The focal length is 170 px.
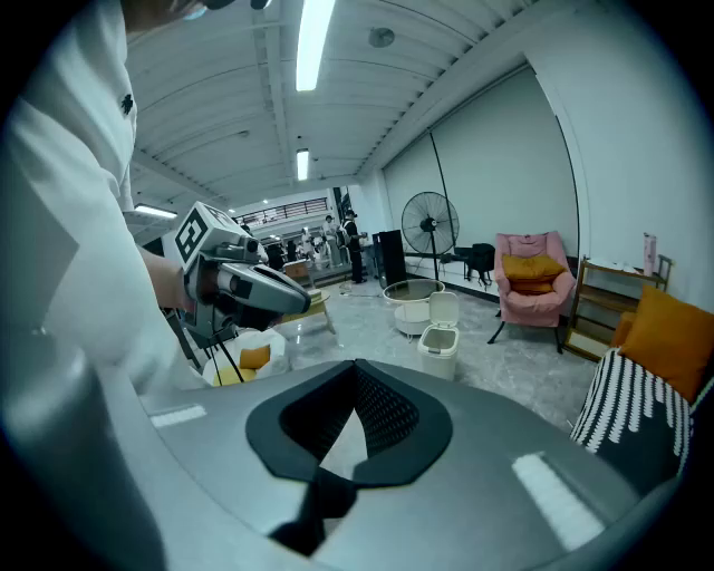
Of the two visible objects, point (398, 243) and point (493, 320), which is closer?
point (493, 320)

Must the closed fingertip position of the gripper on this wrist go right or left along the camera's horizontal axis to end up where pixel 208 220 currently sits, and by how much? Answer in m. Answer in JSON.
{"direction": "left", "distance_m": 0.168}

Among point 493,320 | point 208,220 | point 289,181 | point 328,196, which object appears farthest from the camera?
point 328,196

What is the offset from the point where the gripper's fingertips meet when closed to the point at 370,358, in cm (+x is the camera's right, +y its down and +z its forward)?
(13.2, 67.4, 131.8)

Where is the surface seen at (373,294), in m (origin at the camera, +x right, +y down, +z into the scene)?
(0.293, 0.308, 3.027)

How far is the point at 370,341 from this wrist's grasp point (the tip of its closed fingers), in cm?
169.2

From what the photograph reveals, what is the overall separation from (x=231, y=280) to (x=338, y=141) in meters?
3.559

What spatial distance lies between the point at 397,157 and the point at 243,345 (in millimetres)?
4141

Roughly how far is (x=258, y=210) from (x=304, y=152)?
12.262ft

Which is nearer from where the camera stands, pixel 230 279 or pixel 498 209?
pixel 230 279

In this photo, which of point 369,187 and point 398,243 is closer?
point 398,243

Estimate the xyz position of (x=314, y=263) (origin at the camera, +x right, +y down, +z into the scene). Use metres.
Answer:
(-1.414, -0.472, 5.409)

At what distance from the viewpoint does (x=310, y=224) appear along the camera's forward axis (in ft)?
18.680

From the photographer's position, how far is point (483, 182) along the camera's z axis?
5.448ft

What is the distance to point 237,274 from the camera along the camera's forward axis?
0.165m

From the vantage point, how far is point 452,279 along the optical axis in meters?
2.418

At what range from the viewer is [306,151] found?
2.159 metres

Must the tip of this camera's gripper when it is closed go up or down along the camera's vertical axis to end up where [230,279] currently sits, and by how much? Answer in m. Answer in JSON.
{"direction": "up", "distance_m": 0.051}

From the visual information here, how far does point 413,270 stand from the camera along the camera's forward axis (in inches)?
134.11

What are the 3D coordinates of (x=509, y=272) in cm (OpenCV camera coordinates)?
(120.1, -4.2, 105.8)

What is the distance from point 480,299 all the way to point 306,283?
13.478 feet

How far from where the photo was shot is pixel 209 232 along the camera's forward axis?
0.500 ft

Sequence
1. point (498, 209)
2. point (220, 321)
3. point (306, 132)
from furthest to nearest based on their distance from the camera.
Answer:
point (306, 132) → point (498, 209) → point (220, 321)

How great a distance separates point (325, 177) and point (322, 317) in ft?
12.533

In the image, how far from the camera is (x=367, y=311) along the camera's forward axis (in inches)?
94.54

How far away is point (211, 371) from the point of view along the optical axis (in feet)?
3.629

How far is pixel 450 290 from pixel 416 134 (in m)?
2.738
